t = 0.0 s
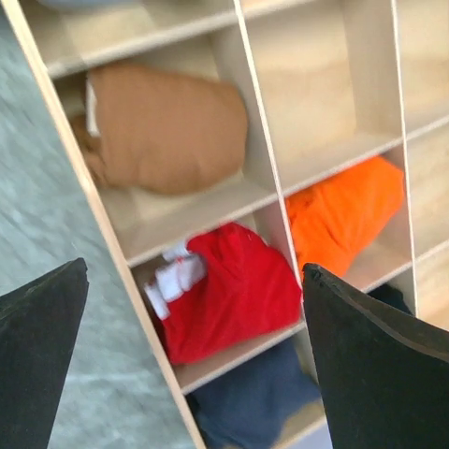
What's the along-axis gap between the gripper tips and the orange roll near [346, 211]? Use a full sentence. Moving straight along its axis, the tool tip reaches the level of the orange roll near [346, 211] after 0.118 m.
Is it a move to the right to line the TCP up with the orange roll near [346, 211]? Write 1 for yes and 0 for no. 1
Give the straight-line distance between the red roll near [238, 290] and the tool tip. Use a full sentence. The red roll near [238, 290] lies roughly 0.124 m from the fingertips.
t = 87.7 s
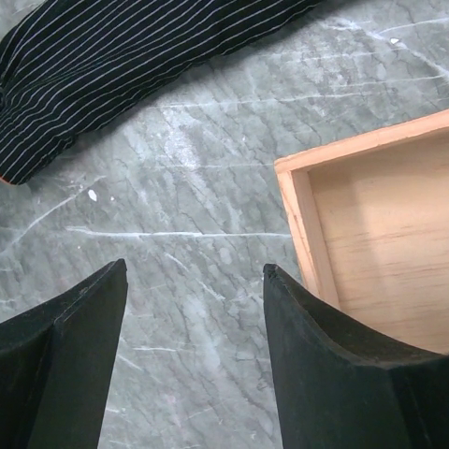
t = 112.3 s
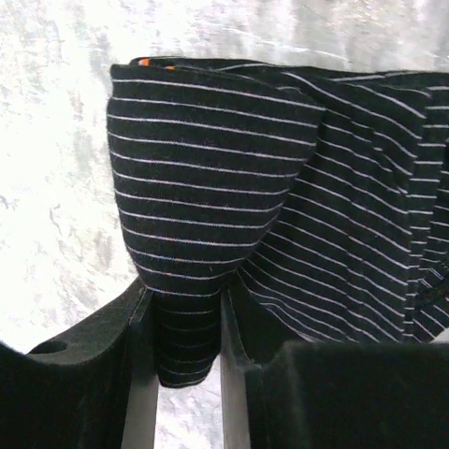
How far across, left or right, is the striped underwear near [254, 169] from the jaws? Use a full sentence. For the fingers to line up with the striped underwear near [254, 169], the hand should shift 0.018 m right.
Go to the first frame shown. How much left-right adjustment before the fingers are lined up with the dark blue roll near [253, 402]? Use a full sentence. With respect to the gripper tips, the lateral displacement of the dark blue roll near [253, 402] is 0.041 m right.
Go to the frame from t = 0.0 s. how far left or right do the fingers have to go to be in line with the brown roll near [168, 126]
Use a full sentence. The side-to-side move that centers the gripper on the brown roll near [168, 126] is 0.017 m left.
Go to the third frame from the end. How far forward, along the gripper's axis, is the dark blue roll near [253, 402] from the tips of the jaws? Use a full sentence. Counting only the direction the gripper points, the dark blue roll near [253, 402] is ahead of the jaw tips by 0.015 m.
